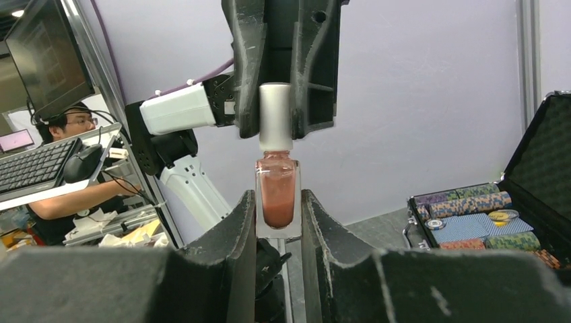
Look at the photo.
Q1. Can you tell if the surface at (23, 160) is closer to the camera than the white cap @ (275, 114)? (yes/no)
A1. No

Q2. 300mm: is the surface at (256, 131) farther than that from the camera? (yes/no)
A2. No

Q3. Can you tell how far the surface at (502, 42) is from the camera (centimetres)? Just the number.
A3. 72.5

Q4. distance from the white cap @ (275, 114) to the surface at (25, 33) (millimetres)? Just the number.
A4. 827

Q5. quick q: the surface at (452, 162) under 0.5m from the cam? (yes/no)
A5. No

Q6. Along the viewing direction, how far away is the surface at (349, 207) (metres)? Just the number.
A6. 0.836

